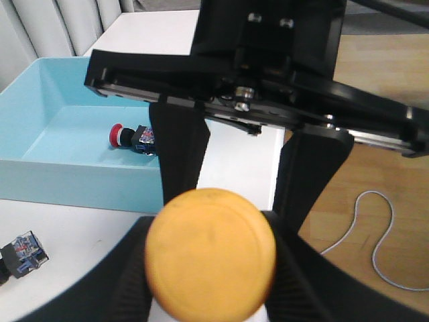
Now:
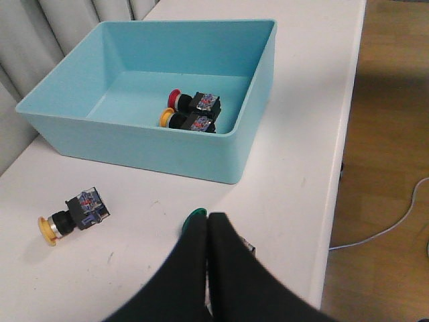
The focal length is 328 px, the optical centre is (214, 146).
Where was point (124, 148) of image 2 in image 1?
[62, 187]
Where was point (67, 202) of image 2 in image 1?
[1, 250]
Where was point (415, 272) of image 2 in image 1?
[364, 283]
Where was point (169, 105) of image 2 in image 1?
[111, 139]
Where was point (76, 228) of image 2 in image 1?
[11, 277]
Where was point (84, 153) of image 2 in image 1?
[19, 195]
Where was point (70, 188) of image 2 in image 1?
[4, 234]
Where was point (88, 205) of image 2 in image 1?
[24, 251]
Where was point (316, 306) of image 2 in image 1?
out of view
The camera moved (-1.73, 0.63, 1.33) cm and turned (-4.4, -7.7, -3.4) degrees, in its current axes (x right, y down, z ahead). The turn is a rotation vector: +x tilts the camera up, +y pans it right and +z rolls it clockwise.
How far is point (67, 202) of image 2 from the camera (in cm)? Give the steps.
Match in image 1: (1, 250)
Lens distortion: small
Without the rotation = (1, 250) rotated by (4.4, 7.7, 3.4) degrees = (58, 206)
Parallax in x = 58 − 67 = -9 px, too small to triangulate
Depth by eye ≈ 40.6 cm
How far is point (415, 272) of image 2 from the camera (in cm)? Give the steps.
Match in image 1: (364, 283)
Lens distortion: small
Without the rotation = (364, 283) rotated by (4.4, 7.7, 3.4) degrees = (407, 273)
Parallax in x = 407 − 415 = -8 px, too small to triangulate
Depth by eye ≈ 97.0 cm
